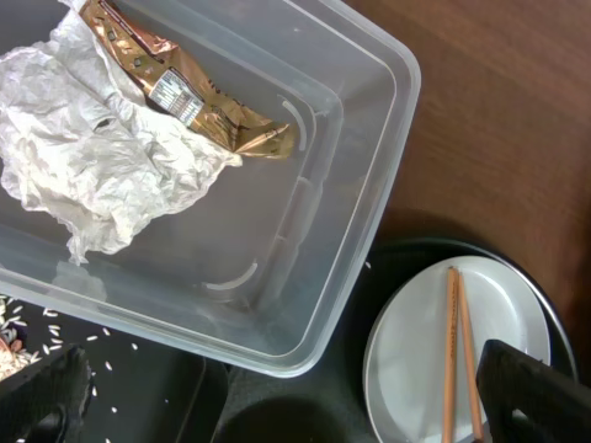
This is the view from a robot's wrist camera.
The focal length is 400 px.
Point to the crumpled white tissue.
(96, 142)
Where in the image can you see a gold-brown wrapper?
(190, 91)
How far does the camera sit from the surface at (104, 276) (cm)? Just the number.
25.0
